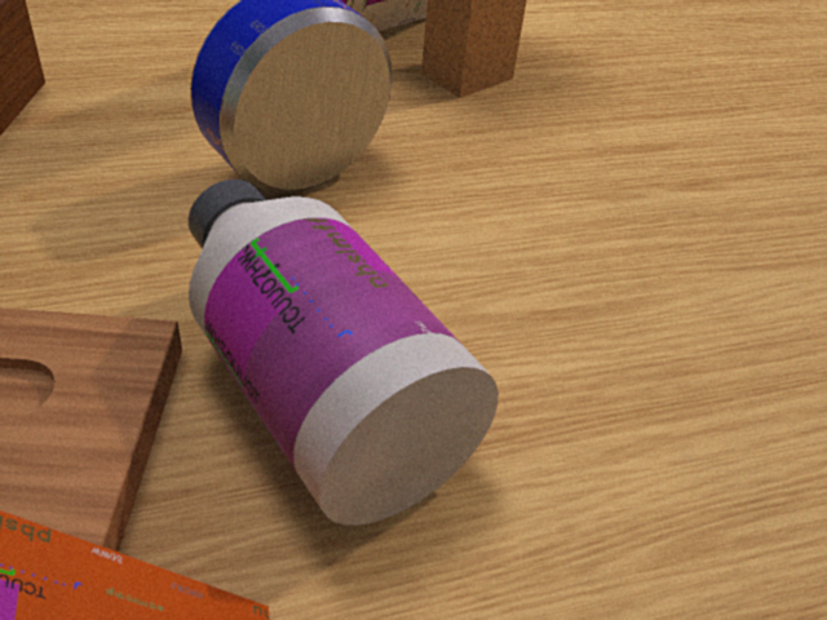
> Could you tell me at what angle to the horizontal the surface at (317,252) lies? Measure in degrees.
2°.
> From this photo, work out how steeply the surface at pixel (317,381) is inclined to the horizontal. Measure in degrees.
42°.
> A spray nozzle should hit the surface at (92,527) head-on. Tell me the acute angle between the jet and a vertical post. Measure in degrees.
0°.
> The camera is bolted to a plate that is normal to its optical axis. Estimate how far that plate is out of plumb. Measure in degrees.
43°.
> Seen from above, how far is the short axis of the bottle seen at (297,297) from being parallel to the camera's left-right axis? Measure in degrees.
38°.
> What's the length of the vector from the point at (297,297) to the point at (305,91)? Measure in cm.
13 centimetres.
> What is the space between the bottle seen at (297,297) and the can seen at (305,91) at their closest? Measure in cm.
3 centimetres.
